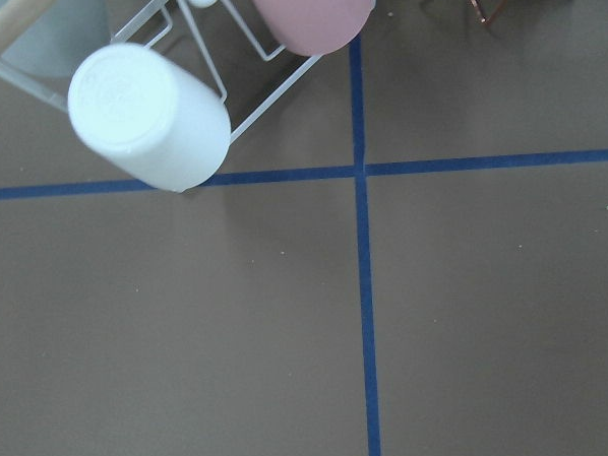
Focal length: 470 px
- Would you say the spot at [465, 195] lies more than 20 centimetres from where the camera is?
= yes
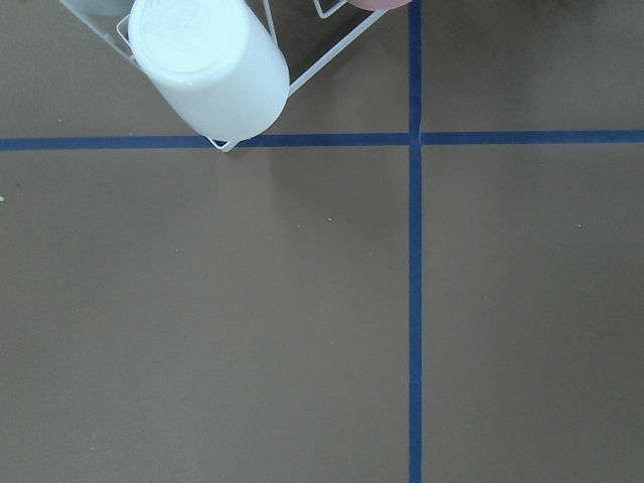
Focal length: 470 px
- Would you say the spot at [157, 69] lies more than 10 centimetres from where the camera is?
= yes
